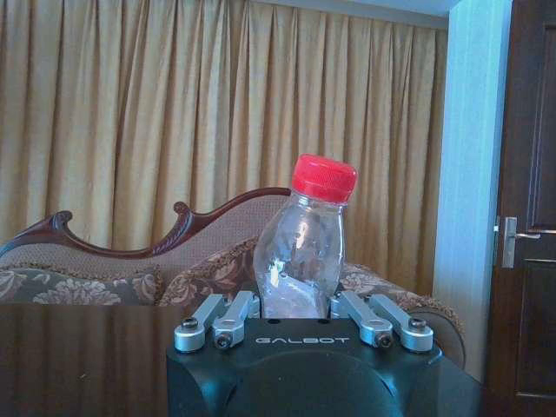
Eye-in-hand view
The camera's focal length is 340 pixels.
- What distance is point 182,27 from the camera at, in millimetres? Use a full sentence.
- In camera coordinates, point 182,27 has a depth of 2226 millimetres.
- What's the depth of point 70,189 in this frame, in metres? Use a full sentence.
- Point 70,189 is at a depth of 2.161 metres.
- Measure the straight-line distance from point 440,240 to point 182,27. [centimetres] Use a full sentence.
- Between point 440,240 and point 182,27, the distance is 213.9 centimetres.
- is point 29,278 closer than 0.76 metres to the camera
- No
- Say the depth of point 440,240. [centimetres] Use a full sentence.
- The estimated depth of point 440,240 from the camera is 206.3 centimetres.
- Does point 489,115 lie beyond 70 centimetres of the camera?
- Yes
